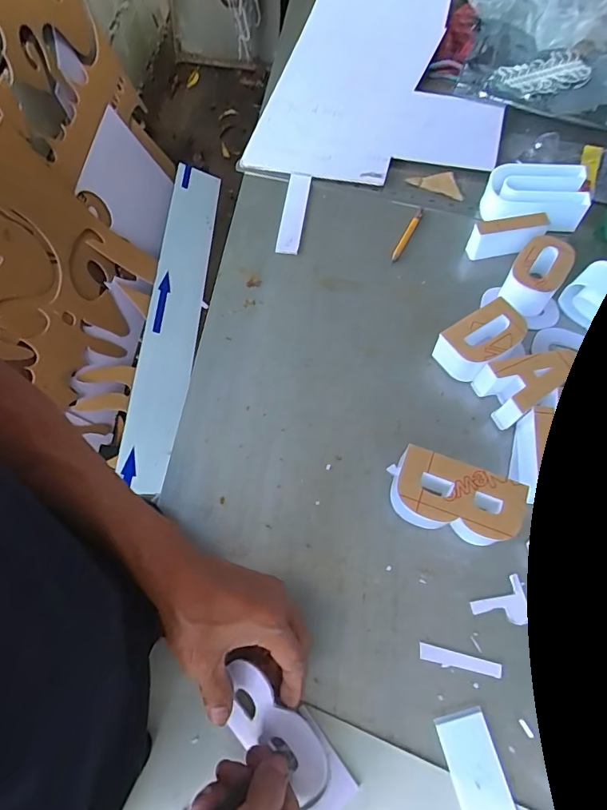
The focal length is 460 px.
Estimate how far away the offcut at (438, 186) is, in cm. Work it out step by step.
Edges: (405, 179), (463, 198)
True span parallel to the image plane ≈ 8.0 cm
Apparent span = √((463 − 405)² + (198 − 179)²) = 61 px
Distance from the camera = focal length × true span / apparent span = 460 × 8.0 / 61 = 60.3 cm
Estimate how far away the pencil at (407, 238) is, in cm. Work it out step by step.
Edges: (421, 209), (391, 262)
True span parallel to the image plane ≈ 7.6 cm
Apparent span = √((421 − 391)² + (262 − 209)²) = 61 px
Distance from the camera = focal length × true span / apparent span = 460 × 7.6 / 61 = 57.3 cm
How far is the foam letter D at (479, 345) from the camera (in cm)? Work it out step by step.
Edges: (441, 368), (516, 311)
True span parallel to the image plane ≈ 10.1 cm
Apparent span = √((516 − 441)² + (368 − 311)²) = 94 px
Distance from the camera = focal length × true span / apparent span = 460 × 10.1 / 94 = 49.4 cm
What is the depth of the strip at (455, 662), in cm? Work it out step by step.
Edges: (419, 651), (502, 674)
True span parallel to the image plane ≈ 7.3 cm
Apparent span = √((502 − 419)² + (674 − 651)²) = 86 px
Distance from the camera = focal length × true span / apparent span = 460 × 7.3 / 86 = 39.0 cm
